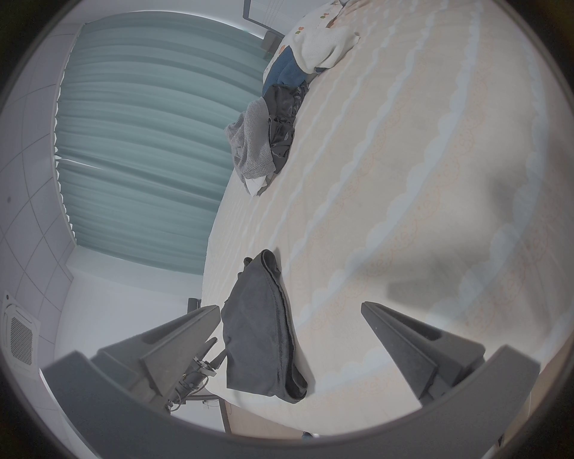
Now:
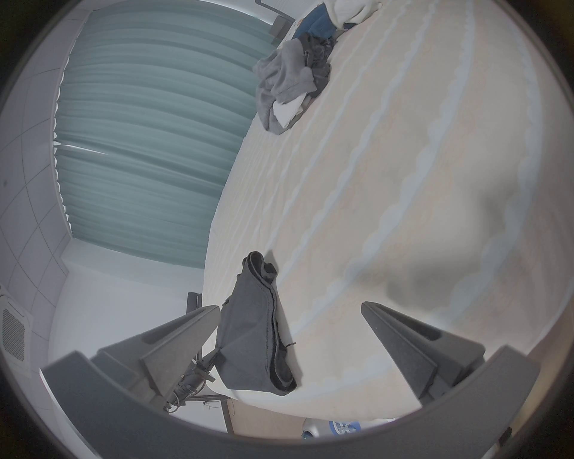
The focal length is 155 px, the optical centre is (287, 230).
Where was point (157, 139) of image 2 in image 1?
[155, 156]
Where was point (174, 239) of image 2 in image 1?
[174, 248]
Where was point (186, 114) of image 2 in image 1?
[182, 133]
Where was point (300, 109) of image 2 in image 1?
[264, 184]
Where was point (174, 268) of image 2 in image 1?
[174, 275]
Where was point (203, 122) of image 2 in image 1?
[199, 141]
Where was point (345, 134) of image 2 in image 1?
[280, 247]
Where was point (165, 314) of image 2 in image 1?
[166, 318]
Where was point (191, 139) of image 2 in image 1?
[188, 157]
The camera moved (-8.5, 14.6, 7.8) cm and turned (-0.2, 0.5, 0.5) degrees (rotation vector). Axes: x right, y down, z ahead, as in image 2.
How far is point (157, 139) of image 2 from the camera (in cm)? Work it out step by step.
Same point in image 1: (155, 156)
Lens distortion: too large to triangulate
Depth ~ 106.7 cm
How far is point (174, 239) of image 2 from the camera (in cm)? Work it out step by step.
Same point in image 1: (174, 248)
Lens distortion: too large to triangulate
Depth ~ 189.6 cm
